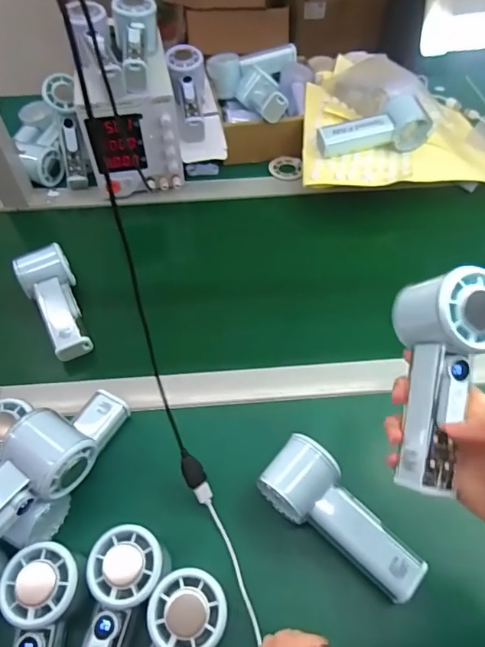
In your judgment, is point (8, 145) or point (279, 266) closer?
point (8, 145)

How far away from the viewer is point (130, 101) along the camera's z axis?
0.59 m

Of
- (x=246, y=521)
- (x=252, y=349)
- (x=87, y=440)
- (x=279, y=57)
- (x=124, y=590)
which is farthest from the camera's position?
(x=252, y=349)

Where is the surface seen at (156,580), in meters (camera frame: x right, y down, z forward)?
(-0.065, 0.195, 0.350)

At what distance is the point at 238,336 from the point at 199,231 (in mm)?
229

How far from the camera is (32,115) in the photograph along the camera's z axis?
2.434 ft

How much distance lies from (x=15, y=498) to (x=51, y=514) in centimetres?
5.5

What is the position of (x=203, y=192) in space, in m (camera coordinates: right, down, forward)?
(-0.060, -0.205, 0.721)

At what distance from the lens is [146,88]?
0.59 metres

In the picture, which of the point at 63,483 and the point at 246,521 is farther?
the point at 246,521

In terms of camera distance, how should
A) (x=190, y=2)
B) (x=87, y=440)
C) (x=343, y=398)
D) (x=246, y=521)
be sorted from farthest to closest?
(x=190, y=2)
(x=343, y=398)
(x=246, y=521)
(x=87, y=440)

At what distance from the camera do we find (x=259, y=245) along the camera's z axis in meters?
0.86

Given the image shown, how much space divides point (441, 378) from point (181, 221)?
0.58 m

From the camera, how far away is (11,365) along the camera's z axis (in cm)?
115.3

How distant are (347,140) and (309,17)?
2168 millimetres

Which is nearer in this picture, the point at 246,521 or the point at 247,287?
the point at 246,521

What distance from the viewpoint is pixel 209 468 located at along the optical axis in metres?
0.45

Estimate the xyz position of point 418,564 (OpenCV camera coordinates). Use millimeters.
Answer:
(146, 199, 381)

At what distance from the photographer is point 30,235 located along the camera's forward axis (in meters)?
0.75

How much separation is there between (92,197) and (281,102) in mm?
319

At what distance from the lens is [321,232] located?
847 millimetres

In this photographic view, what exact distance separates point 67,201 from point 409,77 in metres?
0.56

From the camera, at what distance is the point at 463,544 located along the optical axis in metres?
0.40
